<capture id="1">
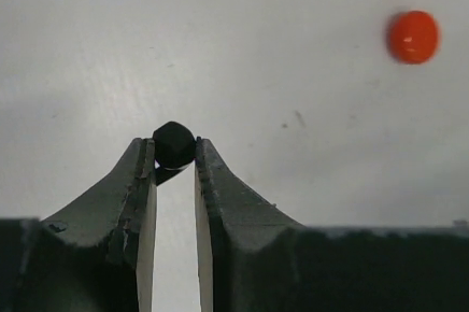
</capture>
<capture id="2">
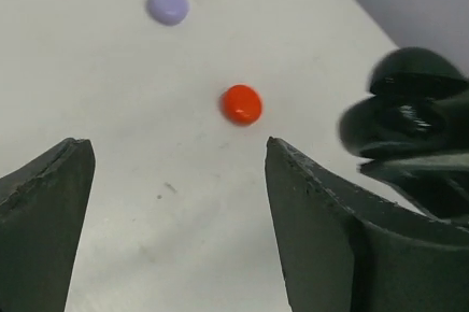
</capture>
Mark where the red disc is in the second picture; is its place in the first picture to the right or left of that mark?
right

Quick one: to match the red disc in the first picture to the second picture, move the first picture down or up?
down

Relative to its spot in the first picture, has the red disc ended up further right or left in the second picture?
left

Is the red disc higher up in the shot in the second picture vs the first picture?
no

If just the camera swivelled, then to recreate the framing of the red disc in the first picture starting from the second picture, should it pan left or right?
left

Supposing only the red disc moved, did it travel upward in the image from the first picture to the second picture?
no

